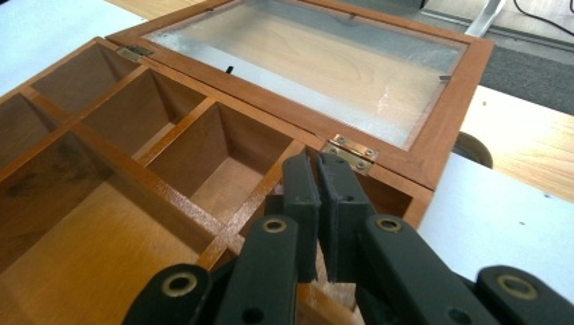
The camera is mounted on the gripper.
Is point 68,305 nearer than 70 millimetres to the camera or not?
no
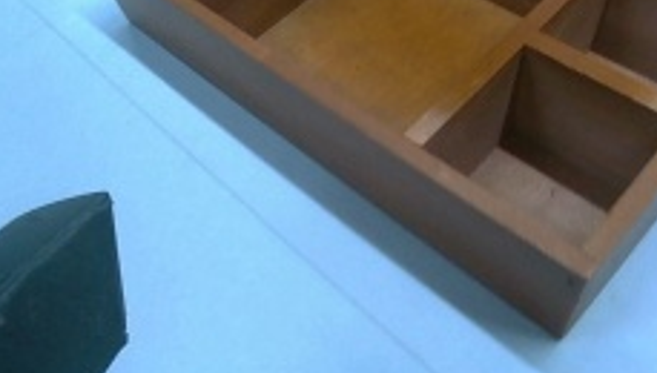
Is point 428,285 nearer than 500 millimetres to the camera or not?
yes
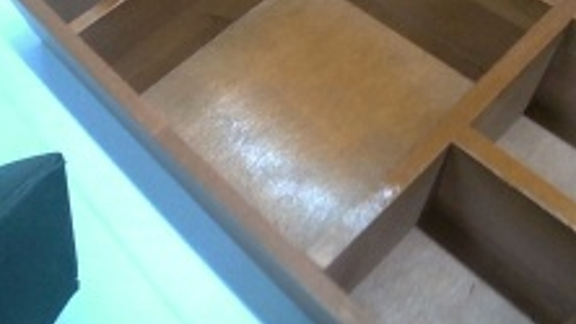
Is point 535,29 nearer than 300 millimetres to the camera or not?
yes
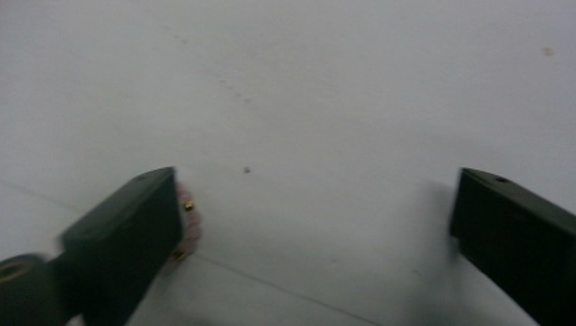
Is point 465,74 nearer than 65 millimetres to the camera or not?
no
